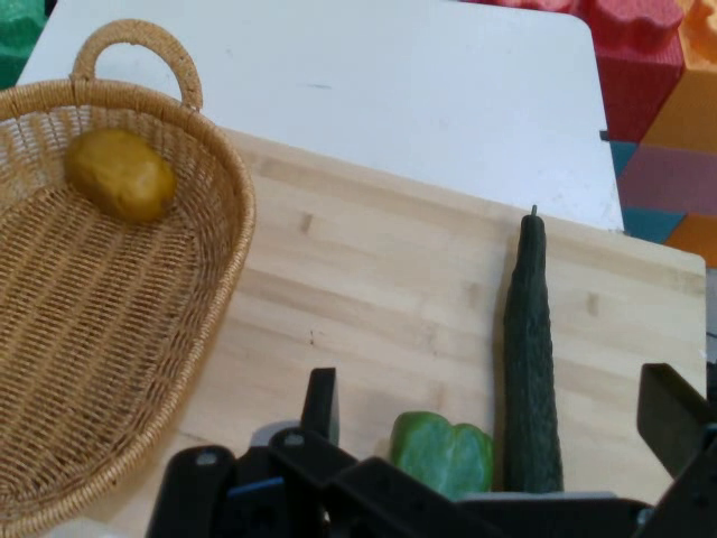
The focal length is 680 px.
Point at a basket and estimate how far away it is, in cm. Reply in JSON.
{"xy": [219, 241], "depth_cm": 54.6}
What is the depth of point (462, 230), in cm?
59.1
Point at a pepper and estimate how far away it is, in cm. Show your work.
Location: (441, 451)
Endpoints: (390, 440), (492, 471)
Span in the image = √((492 - 390)² + (471 - 440)²) = 107 px
Physical span ≈ 6.5 cm
Depth = focal length · physical span / span in the image = 680 · 6.5 / 107 = 41.3 cm
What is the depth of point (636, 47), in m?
0.91
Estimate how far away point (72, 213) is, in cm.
55.7
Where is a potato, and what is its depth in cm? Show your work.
Location: (119, 172)
Endpoints: (78, 137), (167, 213)
Span in the image = √((167 - 78)² + (213 - 137)²) = 117 px
Physical span ≈ 9.1 cm
Depth = focal length · physical span / span in the image = 680 · 9.1 / 117 = 52.9 cm
